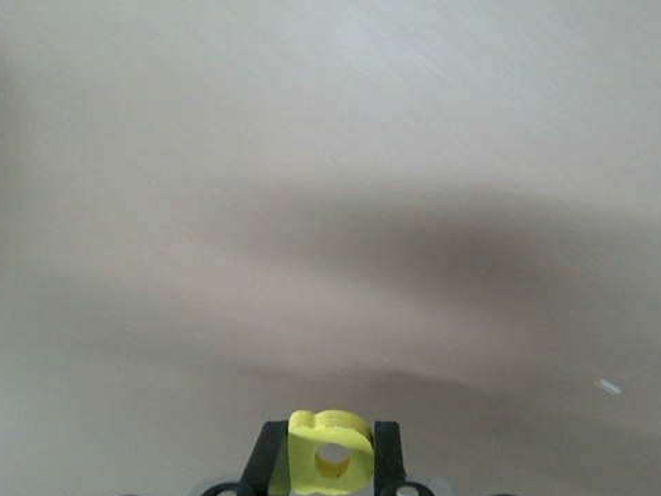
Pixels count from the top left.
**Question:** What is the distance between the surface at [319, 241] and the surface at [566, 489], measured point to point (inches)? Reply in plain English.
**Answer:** Measured point to point, the surface at [319, 241] and the surface at [566, 489] are 5.8 inches apart.

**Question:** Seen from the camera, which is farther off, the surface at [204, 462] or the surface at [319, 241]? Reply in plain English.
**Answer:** Of the surface at [204, 462] and the surface at [319, 241], the one with the larger depth is the surface at [204, 462].

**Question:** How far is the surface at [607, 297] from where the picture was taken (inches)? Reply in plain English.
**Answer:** The surface at [607, 297] lies at roughly 7.8 inches from the camera.

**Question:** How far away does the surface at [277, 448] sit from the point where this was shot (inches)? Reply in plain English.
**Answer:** In this image, the depth of the surface at [277, 448] is roughly 5.7 inches.

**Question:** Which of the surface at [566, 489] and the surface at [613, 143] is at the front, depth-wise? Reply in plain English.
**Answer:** Looking at the surface at [566, 489] and the surface at [613, 143], the camera sits closer to the surface at [613, 143].

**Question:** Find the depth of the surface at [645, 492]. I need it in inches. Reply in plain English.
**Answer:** In camera coordinates, the surface at [645, 492] has a depth of 8.4 inches.

